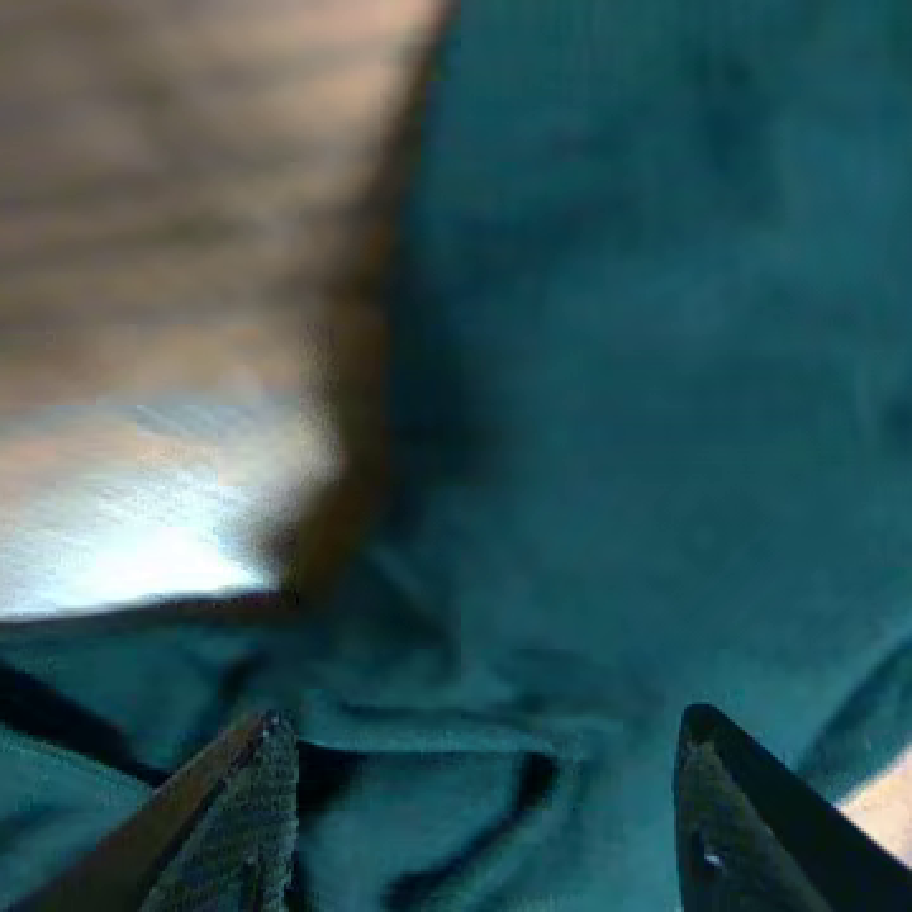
to reach the cloth located at <811, 287> the gripper should move how much each direction in its frame right by 8.8 cm, up by 1.9 cm, forward by 13.5 cm
